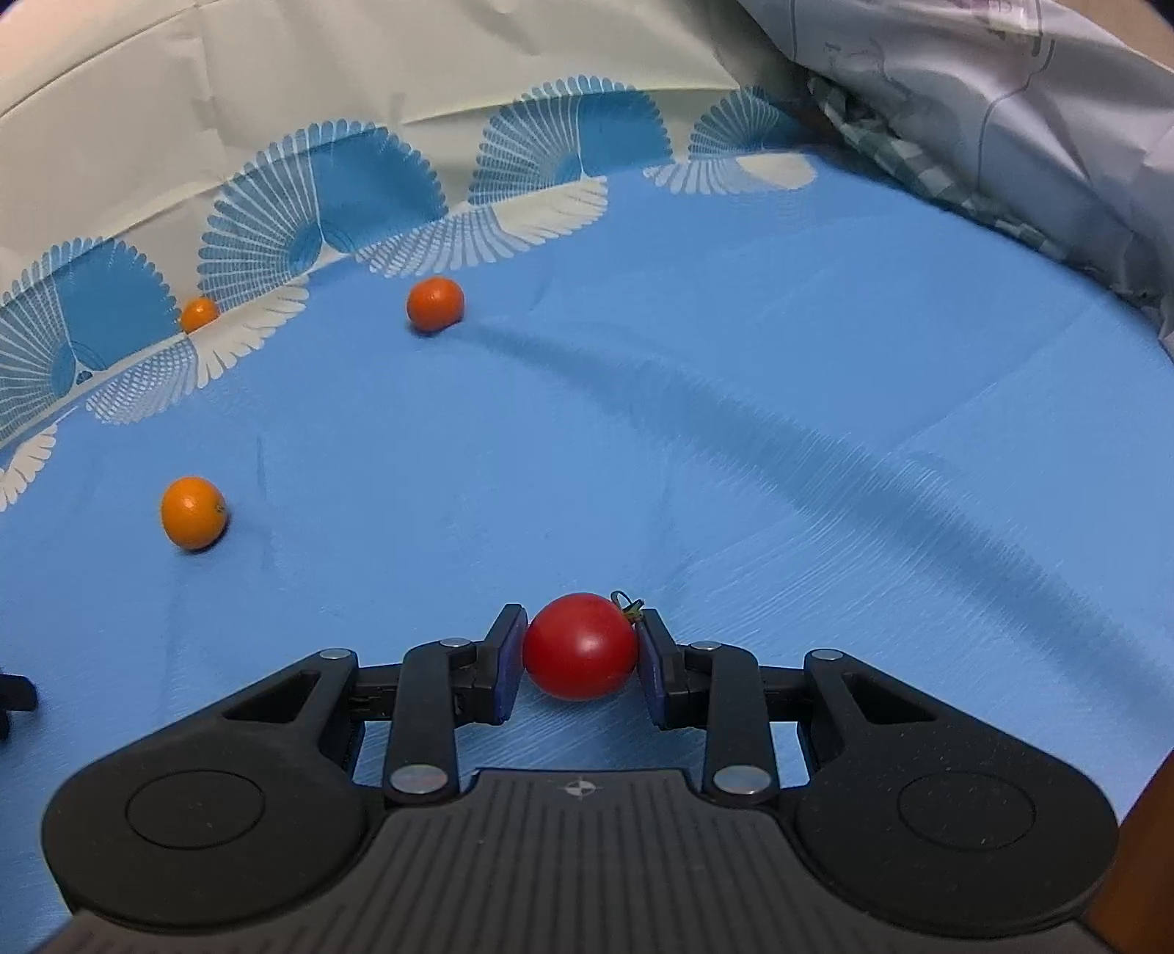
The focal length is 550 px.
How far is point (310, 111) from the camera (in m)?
0.38
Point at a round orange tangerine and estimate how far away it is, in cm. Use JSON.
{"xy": [193, 511], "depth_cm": 21.6}
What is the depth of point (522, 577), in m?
0.19
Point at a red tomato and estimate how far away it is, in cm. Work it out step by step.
Position in the image: (580, 643)
Opposite edges: (580, 594), (580, 700)
Size in pixels = 700 - 594 = 106 px
Real size ≈ 2.6 cm
Distance = focal length · real size / size in pixels = 550 · 2.6 / 106 = 13.5 cm
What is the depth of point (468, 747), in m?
0.15
